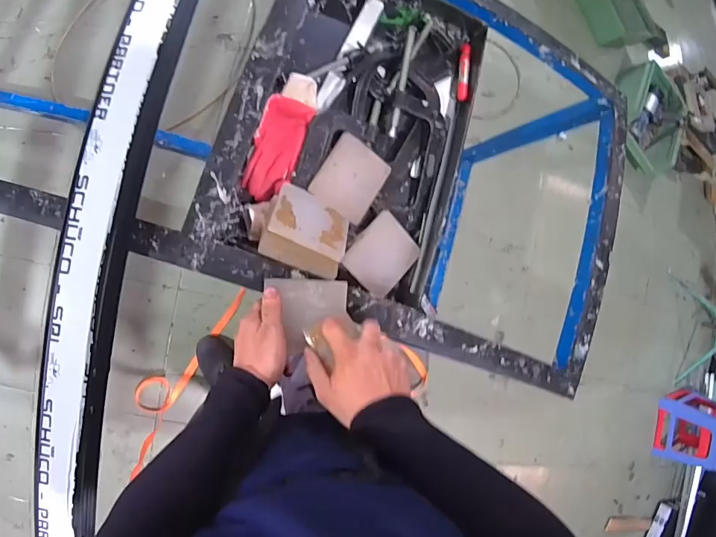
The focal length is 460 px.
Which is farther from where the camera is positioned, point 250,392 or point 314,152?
point 314,152

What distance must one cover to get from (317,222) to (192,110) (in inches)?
32.86

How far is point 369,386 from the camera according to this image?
0.478 m

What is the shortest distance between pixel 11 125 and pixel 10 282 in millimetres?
504

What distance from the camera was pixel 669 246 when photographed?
2055mm

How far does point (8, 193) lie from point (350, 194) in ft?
1.523

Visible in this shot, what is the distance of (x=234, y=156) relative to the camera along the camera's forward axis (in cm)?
54.6

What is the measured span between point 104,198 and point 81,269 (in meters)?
0.084

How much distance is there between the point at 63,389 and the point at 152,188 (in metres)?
0.924

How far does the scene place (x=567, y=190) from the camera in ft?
5.682

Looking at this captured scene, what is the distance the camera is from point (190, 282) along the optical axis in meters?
1.260

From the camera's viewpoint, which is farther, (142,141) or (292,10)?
(292,10)

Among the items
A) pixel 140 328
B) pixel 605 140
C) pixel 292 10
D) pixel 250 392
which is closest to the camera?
pixel 250 392

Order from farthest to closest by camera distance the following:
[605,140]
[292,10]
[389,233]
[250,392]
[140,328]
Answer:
[140,328] > [605,140] > [389,233] > [292,10] > [250,392]

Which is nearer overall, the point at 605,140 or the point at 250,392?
the point at 250,392

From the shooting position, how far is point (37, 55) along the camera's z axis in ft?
3.631

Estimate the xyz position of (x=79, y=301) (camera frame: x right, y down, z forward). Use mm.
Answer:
(-302, 29, 434)

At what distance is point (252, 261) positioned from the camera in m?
0.553

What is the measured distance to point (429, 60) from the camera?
2.404 feet

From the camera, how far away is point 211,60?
1.276 m

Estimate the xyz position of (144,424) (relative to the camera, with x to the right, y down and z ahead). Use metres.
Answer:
(-0.628, 0.459, 1.201)

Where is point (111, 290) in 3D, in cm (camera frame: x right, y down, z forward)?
(-28.4, 2.0, 47.6)

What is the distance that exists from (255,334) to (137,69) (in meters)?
0.346
